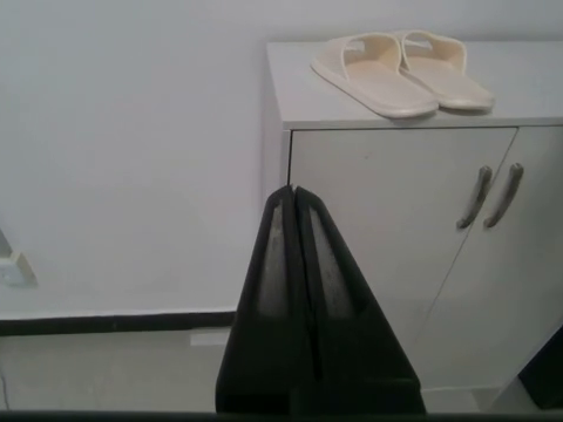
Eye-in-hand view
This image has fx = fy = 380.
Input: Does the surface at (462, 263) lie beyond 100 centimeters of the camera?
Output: No.
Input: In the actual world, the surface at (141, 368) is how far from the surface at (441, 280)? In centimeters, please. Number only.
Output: 81.1
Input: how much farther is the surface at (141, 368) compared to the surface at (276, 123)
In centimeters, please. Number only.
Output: 53.0
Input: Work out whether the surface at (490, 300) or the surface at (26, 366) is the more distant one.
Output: surface at (26, 366)
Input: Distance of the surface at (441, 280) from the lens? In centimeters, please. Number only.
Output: 63.8
